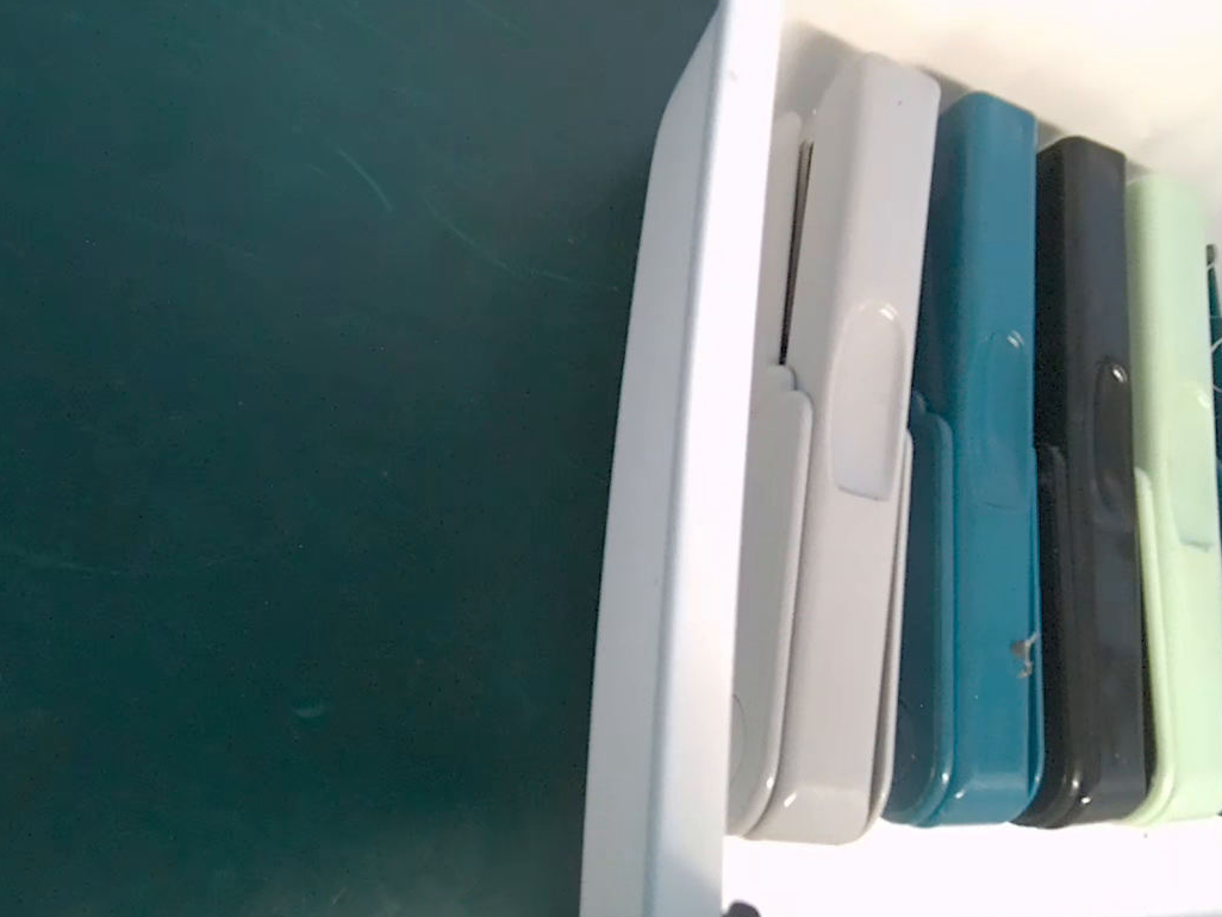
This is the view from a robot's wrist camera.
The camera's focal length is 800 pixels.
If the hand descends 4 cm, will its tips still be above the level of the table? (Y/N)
Y
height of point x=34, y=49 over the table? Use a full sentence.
Relative to the table, the height of point x=34, y=49 is 0.0 cm.
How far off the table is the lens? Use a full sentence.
The lens's height over the table is 15.4 cm.
